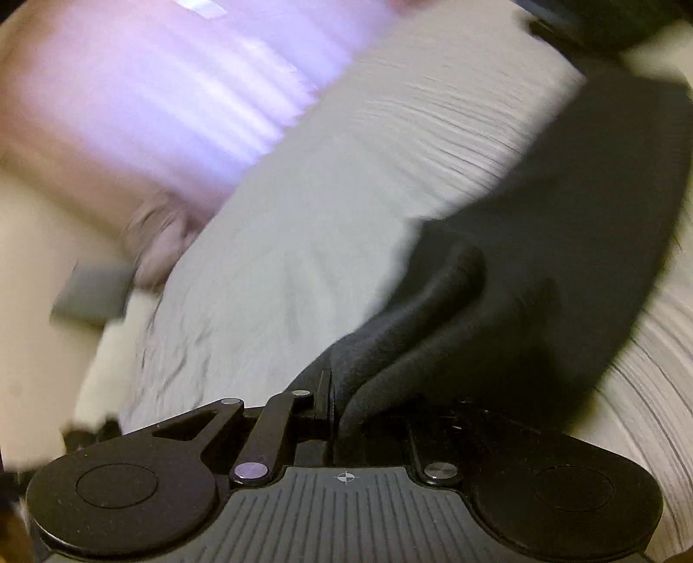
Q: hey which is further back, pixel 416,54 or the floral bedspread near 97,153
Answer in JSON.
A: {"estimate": null}
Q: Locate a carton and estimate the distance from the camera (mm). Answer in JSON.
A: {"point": null, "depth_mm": null}
